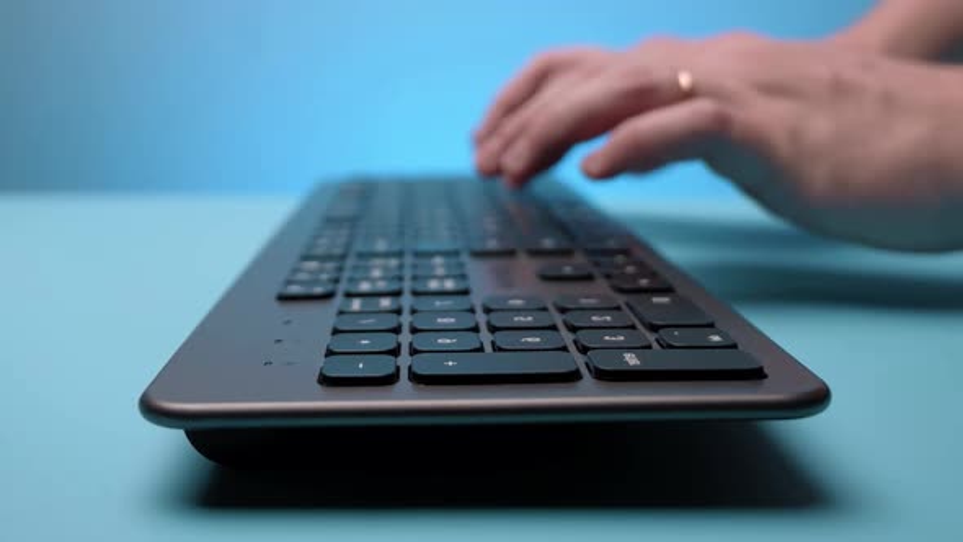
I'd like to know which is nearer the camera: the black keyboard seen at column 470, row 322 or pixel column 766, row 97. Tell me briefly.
The black keyboard seen at column 470, row 322, by the look of it.
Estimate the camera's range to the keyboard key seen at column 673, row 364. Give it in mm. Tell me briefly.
Roughly 300mm.
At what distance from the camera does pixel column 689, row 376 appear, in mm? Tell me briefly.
I'd say 298mm.
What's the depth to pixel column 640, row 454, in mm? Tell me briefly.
I'd estimate 314mm.
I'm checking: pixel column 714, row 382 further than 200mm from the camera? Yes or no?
Yes.
